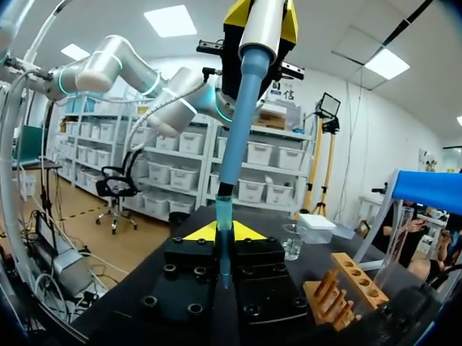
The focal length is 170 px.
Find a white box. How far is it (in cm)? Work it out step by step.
Location: (259, 151)
Edges: (258, 163), (260, 143)
Span in the image = √((260 - 258)² + (163 - 143)²) = 20 px
Real span ≈ 22.0 cm
Distance = focal length · real span / span in the image = 170 · 22.0 / 20 = 187.0 cm
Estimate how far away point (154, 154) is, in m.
2.36
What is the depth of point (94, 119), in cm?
249.4
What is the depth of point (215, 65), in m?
2.43
